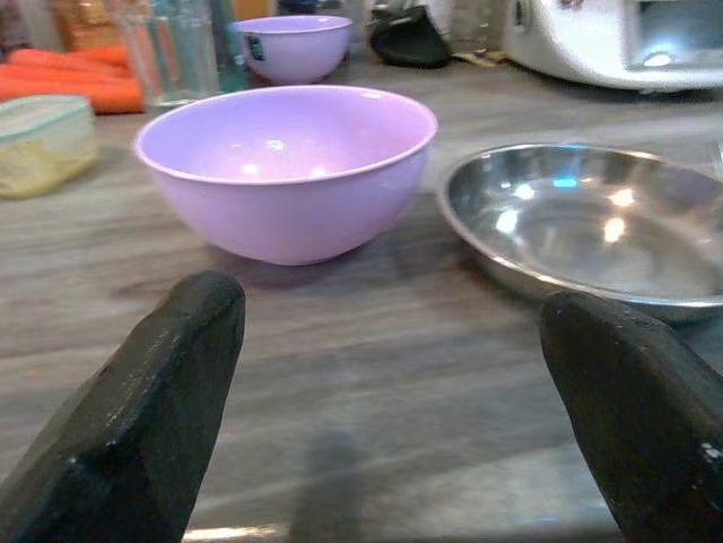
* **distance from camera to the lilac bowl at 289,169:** 270 mm.
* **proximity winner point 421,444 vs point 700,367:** Point 700,367.
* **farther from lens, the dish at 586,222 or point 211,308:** The dish at 586,222.
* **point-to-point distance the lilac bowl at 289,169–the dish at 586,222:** 165 mm.
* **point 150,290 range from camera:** 209 mm.
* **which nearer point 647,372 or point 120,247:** Point 647,372.
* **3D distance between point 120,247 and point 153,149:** 63 mm.
